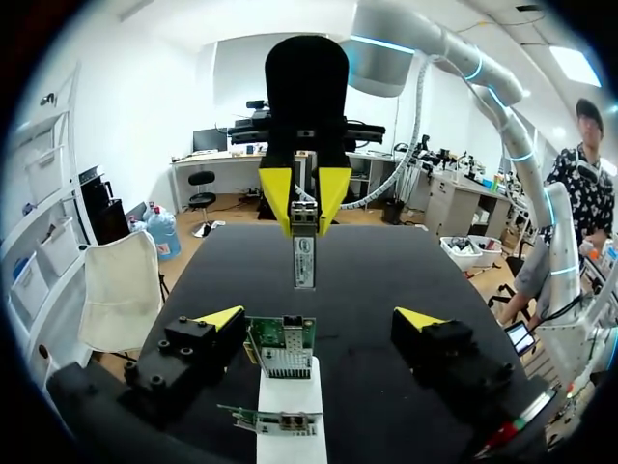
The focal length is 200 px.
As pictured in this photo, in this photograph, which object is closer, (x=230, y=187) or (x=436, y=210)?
(x=436, y=210)

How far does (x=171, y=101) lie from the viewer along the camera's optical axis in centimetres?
167.7

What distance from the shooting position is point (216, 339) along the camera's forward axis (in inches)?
2.67

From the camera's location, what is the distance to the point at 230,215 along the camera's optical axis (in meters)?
2.390

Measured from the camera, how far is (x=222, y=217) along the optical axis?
233.9 centimetres

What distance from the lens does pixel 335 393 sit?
209 millimetres

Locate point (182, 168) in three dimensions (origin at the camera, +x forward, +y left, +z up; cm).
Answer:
(224.7, 188.7, 93.9)

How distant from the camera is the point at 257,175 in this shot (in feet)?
9.129

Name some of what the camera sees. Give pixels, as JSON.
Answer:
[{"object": "slim silver optical module", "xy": [304, 253]}]

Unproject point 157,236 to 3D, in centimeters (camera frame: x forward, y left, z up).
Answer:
(140.9, 143.7, 0.0)

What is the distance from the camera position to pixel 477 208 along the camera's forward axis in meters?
1.716

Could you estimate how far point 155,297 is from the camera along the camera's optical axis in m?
0.704

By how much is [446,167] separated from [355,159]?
3.890ft

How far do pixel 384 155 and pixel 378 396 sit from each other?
265.7 cm

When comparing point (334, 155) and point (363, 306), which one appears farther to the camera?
point (363, 306)

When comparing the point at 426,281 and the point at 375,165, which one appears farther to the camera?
the point at 375,165

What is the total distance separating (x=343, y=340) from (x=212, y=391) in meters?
0.213

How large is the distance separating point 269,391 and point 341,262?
31.6 cm
